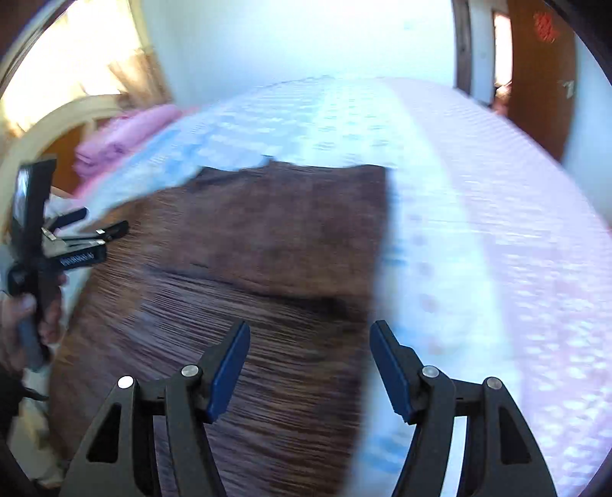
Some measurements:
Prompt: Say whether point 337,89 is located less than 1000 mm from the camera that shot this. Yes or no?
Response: yes

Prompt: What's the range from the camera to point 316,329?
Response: 161 mm

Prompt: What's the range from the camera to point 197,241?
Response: 239 mm

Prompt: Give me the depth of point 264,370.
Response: 148 mm

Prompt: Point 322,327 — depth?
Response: 162 mm

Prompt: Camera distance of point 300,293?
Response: 181 mm

